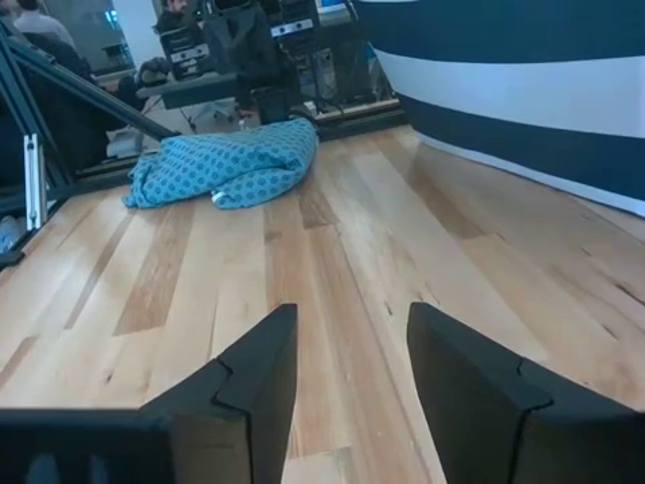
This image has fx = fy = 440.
Operator: Which is the closer of the two, the spot at pixel (512, 438) or the spot at pixel (473, 192)?
Robot: The spot at pixel (512, 438)
Operator: Tell me how far into the scene the spot at pixel (61, 210) sits, measured from the camera. Roughly is fine.
Robot: 0.65 metres
Operator: The spot at pixel (210, 86) is it farther from camera than the spot at pixel (245, 284)?
Robot: Yes
Operator: Can you tell me which is farther away, the spot at pixel (337, 239) or the spot at pixel (10, 175)?
Robot: The spot at pixel (10, 175)
Operator: What distance separates the spot at pixel (512, 438) from the spot at pixel (245, 284)? Roughly is fine.
Robot: 0.35 metres
